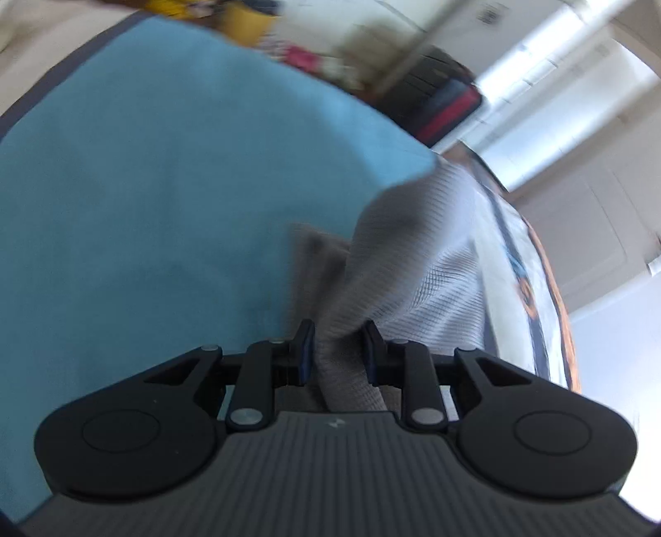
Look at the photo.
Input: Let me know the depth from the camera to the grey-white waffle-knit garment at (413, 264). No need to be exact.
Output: The grey-white waffle-knit garment at (413, 264) sits 14cm from the camera.
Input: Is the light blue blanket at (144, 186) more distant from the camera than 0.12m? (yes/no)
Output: yes
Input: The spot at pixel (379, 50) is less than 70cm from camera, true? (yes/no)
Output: no
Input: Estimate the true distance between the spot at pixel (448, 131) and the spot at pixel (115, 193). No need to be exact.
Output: The 3D distance between the spot at pixel (448, 131) and the spot at pixel (115, 193) comes to 120cm.
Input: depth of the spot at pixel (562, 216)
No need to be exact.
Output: The depth of the spot at pixel (562, 216) is 149cm.
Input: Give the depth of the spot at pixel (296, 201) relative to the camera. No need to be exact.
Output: The spot at pixel (296, 201) has a depth from the camera of 24cm.
